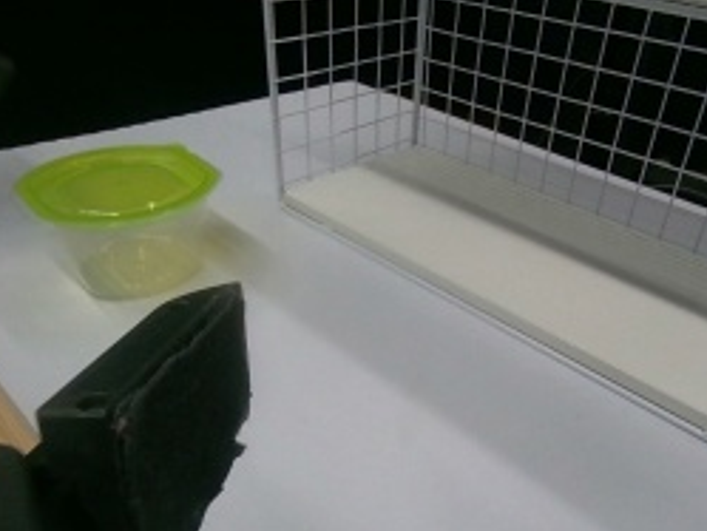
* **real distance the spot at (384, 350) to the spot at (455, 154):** 28.9 centimetres
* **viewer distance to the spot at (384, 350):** 34.4 centimetres
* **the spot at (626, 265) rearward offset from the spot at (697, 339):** 6.8 centimetres
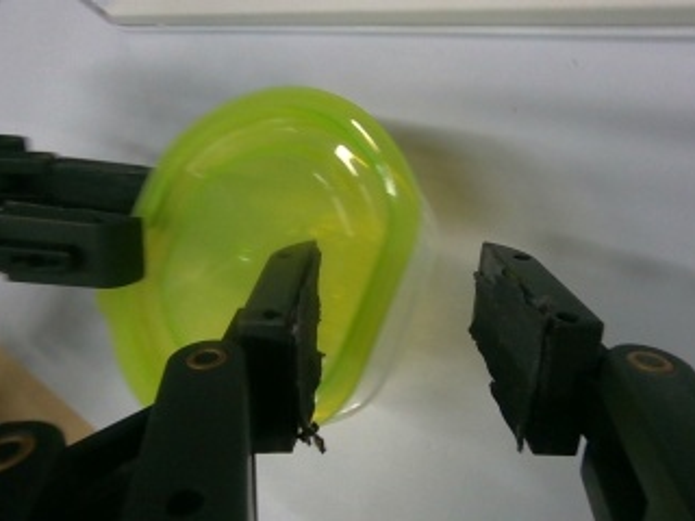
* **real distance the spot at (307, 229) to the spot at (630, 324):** 10.0 centimetres
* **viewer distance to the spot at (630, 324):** 13.9 centimetres
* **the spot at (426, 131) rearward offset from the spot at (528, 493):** 4.9 centimetres
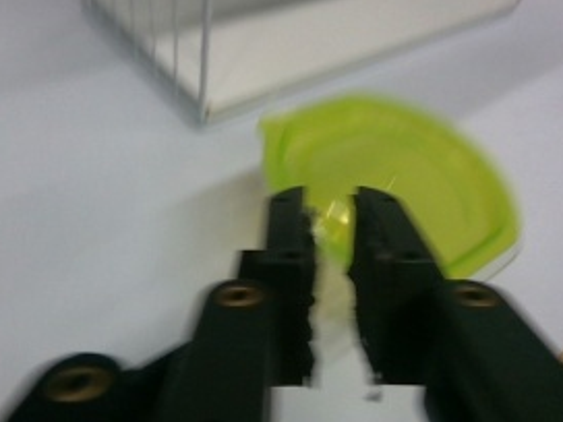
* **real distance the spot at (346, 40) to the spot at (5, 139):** 23.5 centimetres
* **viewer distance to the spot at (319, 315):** 20.1 centimetres
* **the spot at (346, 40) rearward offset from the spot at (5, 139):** 9.8 centimetres
